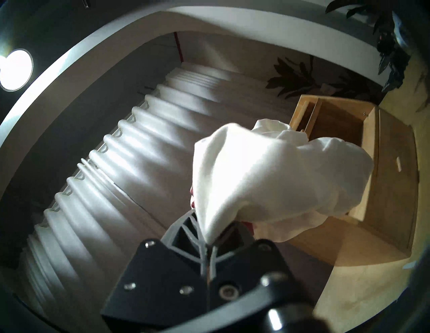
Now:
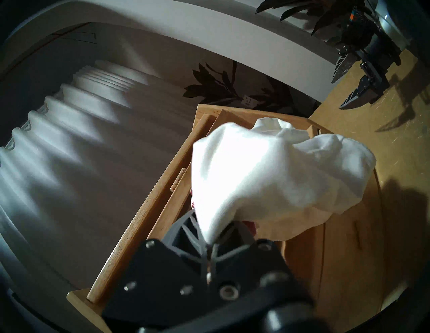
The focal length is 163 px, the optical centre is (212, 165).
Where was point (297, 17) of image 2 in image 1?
[360, 14]
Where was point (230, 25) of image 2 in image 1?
[308, 28]
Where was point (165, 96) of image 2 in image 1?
[247, 89]
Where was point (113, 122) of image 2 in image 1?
[207, 114]
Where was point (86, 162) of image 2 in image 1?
[189, 145]
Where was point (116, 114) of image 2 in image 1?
[209, 108]
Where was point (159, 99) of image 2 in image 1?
[243, 93]
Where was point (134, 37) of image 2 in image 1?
[216, 39]
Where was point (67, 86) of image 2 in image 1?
[164, 86]
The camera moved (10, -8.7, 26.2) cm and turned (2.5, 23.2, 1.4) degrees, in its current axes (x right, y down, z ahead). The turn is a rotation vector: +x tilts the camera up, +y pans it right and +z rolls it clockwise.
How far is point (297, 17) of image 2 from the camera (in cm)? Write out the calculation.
In image 1: (360, 14)
Lens distortion: too large to triangulate
Estimated depth: about 93.4 cm
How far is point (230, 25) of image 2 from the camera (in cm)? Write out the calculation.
In image 1: (308, 28)
Lens distortion: too large to triangulate
Estimated depth: about 70.4 cm
